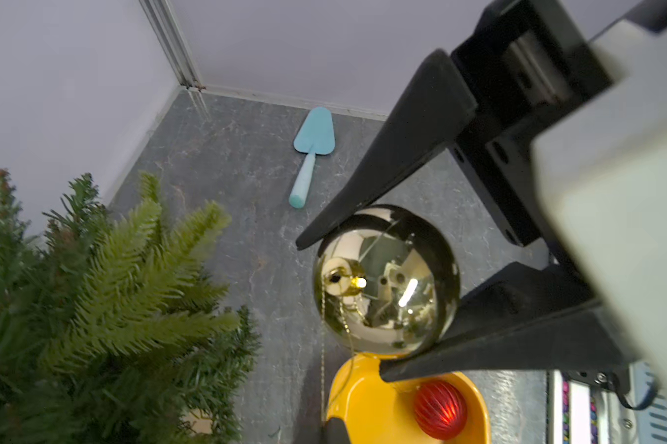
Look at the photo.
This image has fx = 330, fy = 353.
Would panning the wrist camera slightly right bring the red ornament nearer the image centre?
yes
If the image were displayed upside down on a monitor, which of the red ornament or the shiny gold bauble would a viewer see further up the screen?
the red ornament
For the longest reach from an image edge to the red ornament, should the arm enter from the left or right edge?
left
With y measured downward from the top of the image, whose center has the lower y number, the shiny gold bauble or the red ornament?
the shiny gold bauble
